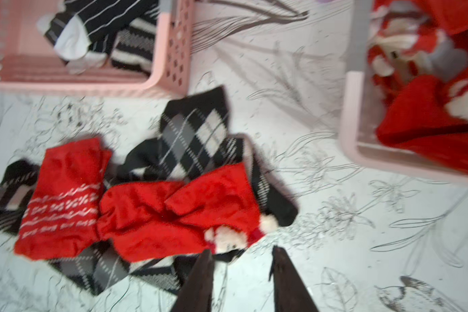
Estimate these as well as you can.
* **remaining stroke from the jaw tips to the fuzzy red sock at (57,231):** 4.2 inches
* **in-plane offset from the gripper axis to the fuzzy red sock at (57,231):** left 7.7 inches, then down 4.2 inches
